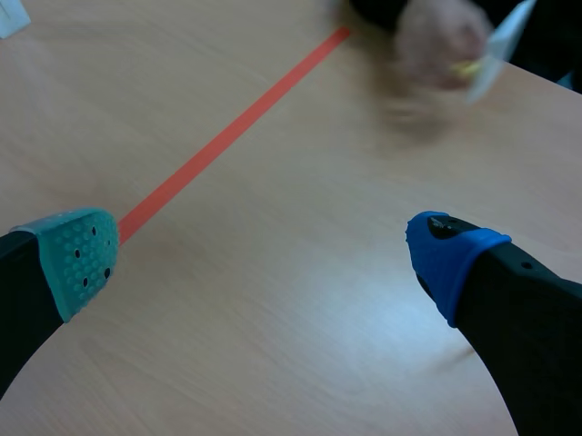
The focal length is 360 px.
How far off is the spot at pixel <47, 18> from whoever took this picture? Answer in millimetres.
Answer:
477 mm.
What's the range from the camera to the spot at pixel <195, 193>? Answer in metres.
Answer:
Roughly 0.36 m.
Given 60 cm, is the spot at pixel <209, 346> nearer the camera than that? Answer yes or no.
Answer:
Yes
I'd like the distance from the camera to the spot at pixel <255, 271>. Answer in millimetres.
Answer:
The spot at pixel <255, 271> sits about 325 mm away.
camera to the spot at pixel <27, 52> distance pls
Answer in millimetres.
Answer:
I'd estimate 441 mm.
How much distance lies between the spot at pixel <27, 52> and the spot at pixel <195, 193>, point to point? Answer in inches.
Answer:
It's about 12 in.
